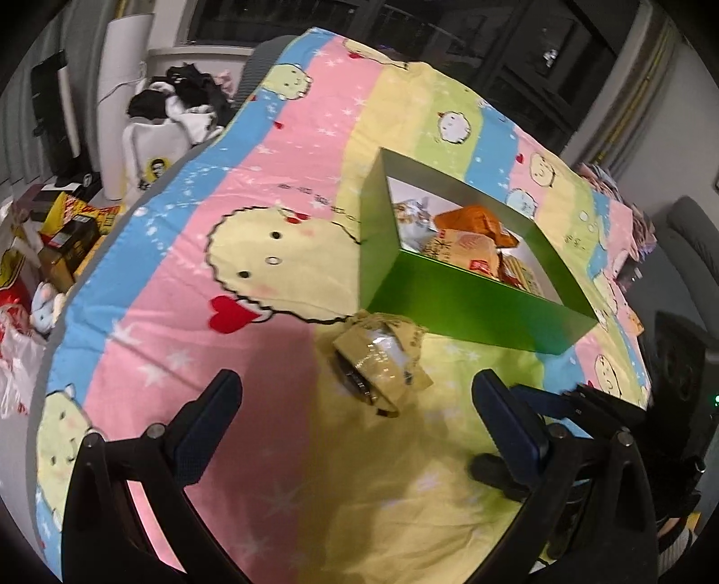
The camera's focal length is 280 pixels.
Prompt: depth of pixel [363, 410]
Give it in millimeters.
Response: 160 millimeters

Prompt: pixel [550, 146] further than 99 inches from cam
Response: no

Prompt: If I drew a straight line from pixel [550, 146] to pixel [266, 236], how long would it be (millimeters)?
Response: 1709 millimeters

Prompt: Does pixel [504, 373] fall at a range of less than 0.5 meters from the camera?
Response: yes

